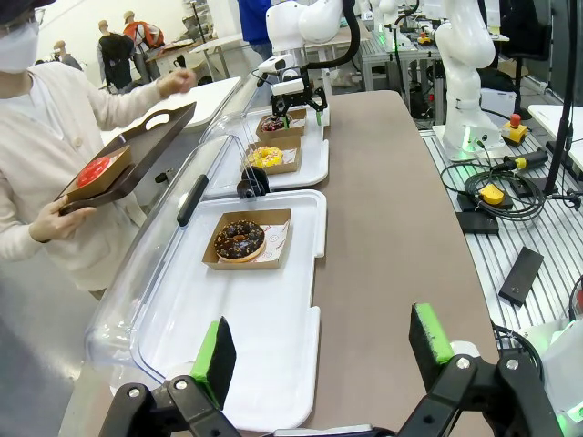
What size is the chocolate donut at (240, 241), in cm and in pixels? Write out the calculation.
True span ~ 9.2 cm
Edges: (214, 241), (264, 241)
Span in pixels = 264 - 214 = 50 px
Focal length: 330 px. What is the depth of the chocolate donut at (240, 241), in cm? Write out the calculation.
Depth = focal length * true span / span in pixels = 330 * 9.2 / 50 = 60.7 cm
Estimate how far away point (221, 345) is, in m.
0.13
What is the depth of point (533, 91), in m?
3.01
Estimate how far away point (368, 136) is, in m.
0.83
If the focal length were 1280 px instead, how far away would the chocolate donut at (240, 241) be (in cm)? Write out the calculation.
Depth = focal length * true span / span in pixels = 1280 * 9.2 / 50 = 235.5 cm
